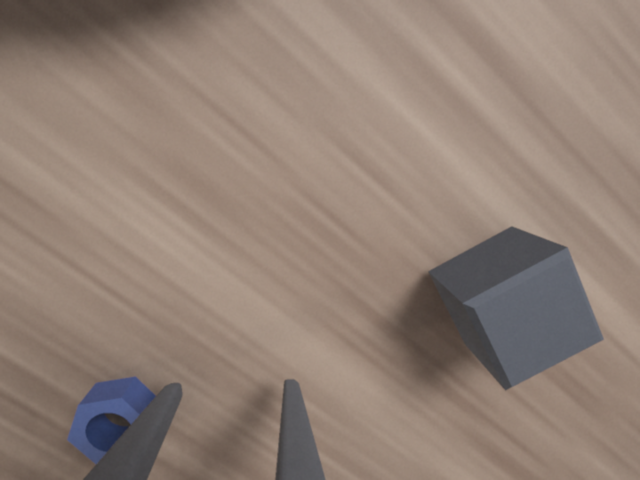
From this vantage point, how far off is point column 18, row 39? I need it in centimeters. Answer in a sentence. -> Point column 18, row 39 lies at roughly 9.3 cm from the camera.
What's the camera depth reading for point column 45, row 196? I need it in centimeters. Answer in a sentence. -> Point column 45, row 196 appears at a camera distance of 10.1 cm.
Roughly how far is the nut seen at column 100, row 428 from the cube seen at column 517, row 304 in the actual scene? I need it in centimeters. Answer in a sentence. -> Between the nut seen at column 100, row 428 and the cube seen at column 517, row 304, the distance is 11.4 cm.
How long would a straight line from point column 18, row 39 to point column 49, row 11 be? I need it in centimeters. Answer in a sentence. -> The vector from point column 18, row 39 to point column 49, row 11 has a length of 1.0 cm.
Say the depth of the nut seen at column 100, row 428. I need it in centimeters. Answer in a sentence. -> The distance between the camera and the nut seen at column 100, row 428 comes out to 11.3 cm.
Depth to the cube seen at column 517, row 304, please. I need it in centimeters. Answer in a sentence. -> The distance between the camera and the cube seen at column 517, row 304 comes out to 8.9 cm.
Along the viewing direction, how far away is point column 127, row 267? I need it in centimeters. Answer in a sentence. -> From the look of it, point column 127, row 267 is 10.7 cm from the camera.
